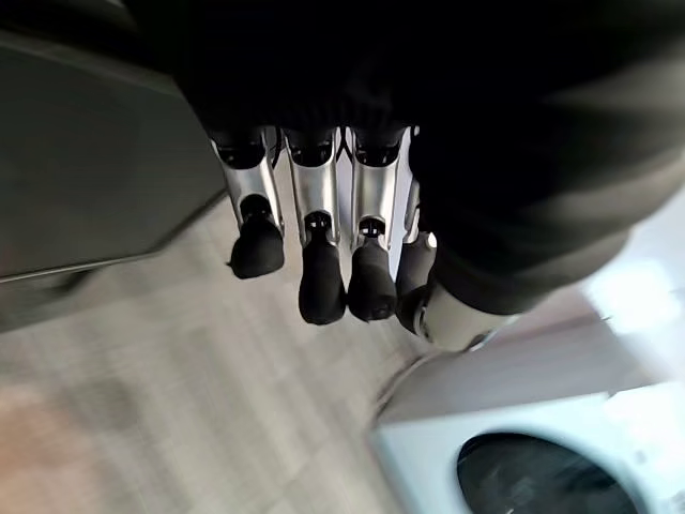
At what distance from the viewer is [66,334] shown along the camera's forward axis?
563 millimetres

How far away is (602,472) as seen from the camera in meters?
0.763

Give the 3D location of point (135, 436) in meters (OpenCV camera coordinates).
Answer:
(-0.362, 0.278, 0.578)

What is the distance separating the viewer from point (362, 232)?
12.9 centimetres

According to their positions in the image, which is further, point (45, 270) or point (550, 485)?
point (550, 485)

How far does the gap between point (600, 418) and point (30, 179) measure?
1.019 m

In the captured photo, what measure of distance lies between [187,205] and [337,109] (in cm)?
37.2

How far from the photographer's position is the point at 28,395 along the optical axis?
496mm

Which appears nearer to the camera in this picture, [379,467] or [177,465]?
[177,465]

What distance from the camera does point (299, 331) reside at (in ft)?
3.223

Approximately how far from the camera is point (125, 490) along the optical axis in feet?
1.759

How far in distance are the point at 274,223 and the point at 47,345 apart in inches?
24.58

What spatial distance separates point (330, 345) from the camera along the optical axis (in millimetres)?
1063

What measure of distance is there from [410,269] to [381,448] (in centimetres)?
106.5

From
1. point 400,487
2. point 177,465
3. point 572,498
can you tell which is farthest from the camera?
point 400,487

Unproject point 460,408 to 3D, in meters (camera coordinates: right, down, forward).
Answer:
(0.322, 0.378, 0.945)

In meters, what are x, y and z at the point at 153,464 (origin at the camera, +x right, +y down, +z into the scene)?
(-0.333, 0.328, 0.581)

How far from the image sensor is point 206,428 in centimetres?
67.2

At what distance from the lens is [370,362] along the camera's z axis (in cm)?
119.8

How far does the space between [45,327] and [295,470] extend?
0.580 meters

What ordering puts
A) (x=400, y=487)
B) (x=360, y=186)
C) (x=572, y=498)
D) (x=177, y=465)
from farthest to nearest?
(x=400, y=487), (x=572, y=498), (x=177, y=465), (x=360, y=186)

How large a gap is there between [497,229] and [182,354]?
755 mm

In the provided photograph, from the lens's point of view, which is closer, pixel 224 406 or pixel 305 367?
pixel 224 406
